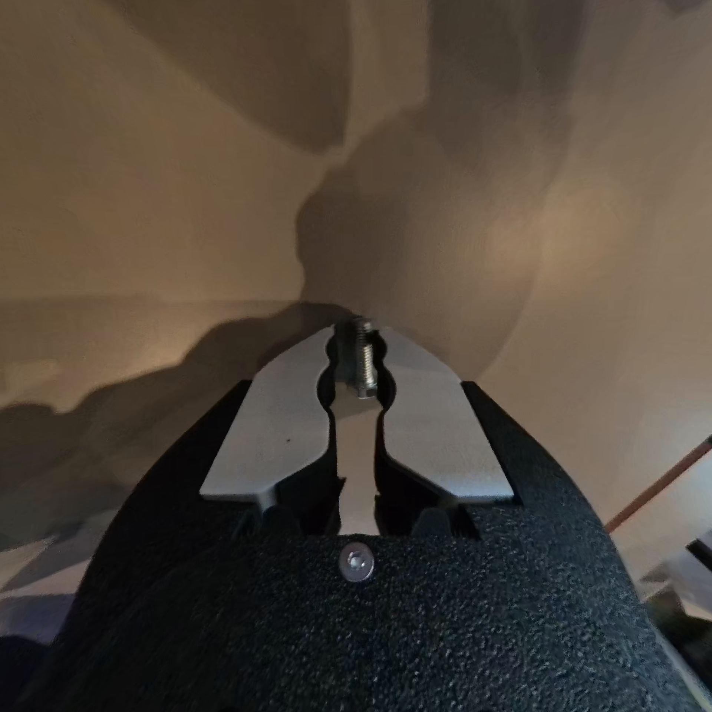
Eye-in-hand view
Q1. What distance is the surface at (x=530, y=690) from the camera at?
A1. It's about 3.6 cm away.

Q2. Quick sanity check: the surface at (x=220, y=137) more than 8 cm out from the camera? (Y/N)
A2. Y

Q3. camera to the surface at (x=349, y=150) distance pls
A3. It's about 11.2 cm away.

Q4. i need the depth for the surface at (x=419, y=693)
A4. About 3.6 cm.

